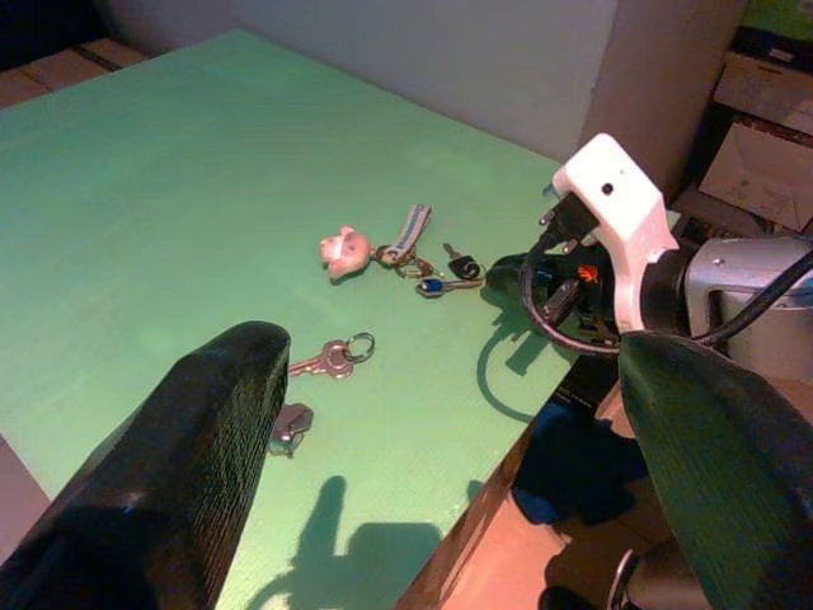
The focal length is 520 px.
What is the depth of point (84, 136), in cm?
50.2
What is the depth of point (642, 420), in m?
0.093
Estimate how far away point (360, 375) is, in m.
0.332
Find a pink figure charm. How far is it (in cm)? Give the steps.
Position in the image: (346, 250)
Opposite edges: (323, 261), (367, 239)
Size in pixels = √((367 - 323)² + (261 - 239)²) = 49 px
Real size ≈ 3.7 cm
Distance from the camera = focal length × real size / size in pixels = 520 × 3.7 / 49 = 39.3 cm
